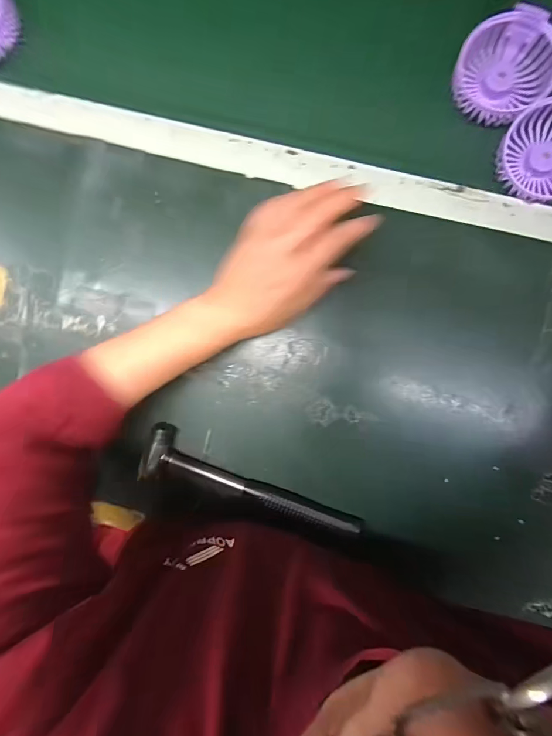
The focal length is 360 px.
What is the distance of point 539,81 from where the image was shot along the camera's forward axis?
0.35 m

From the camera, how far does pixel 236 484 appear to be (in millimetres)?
373

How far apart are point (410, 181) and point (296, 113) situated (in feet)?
1.53

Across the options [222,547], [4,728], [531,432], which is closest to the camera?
[4,728]

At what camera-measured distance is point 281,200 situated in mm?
299

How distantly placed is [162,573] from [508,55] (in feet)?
1.83

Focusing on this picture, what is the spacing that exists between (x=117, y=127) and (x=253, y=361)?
28.3cm

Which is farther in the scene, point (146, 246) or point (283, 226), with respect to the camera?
point (146, 246)

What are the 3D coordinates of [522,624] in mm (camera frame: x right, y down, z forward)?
(182, 190, 263)

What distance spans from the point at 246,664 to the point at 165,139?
0.44 m

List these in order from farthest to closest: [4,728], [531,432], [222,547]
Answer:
[531,432] → [222,547] → [4,728]

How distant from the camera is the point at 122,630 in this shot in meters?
0.18

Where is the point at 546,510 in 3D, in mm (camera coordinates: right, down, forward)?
(269, 142, 354)

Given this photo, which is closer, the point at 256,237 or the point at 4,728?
the point at 4,728

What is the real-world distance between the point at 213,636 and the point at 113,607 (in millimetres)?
56

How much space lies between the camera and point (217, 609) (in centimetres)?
21.2

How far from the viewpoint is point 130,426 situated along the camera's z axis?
15.03 inches

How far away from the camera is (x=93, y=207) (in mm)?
372

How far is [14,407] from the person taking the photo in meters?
0.28

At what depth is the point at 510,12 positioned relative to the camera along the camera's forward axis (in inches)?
13.20

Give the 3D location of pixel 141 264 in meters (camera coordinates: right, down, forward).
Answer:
(-0.144, -0.111, 0.381)

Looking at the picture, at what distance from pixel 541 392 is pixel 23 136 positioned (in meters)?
0.60

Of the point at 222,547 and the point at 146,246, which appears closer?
the point at 222,547
